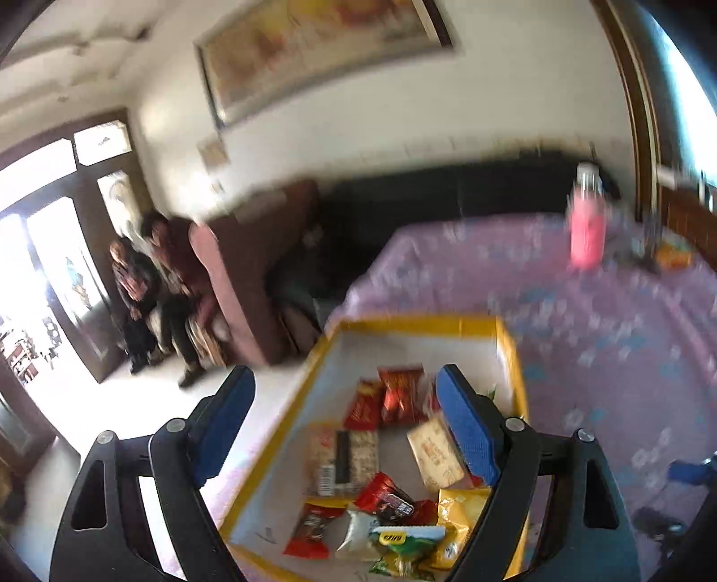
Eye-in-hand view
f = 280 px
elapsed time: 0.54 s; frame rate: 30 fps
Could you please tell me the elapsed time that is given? 0.54 s
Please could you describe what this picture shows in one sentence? A two-jawed gripper is held over a yellow-rimmed box of small wrapped packets beside a cloth-covered table, with people sitting near a bright doorway in the background.
What's the camera's distance to the spot at (512, 313) in m? Roughly is fine. Close to 0.4 meters.
Distance from the beige packet located at (437, 452) to the shallow yellow tray located at (416, 323) in m? Roughly is fine. About 0.2 meters apart.
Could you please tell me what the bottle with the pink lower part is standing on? The bottle is standing on the table covered with a purple floral cloth.
Say whether the spot at (272, 198) is located less than 0.6 meters from the camera that shot this. Reply YES or NO. NO
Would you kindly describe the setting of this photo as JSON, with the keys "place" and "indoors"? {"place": "a room with a sofa and a cloth-covered table", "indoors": true}
For my depth test, please say which of the beige packet located at (437, 452) and the shallow yellow tray located at (416, 323) is the farther object. It would be the shallow yellow tray.
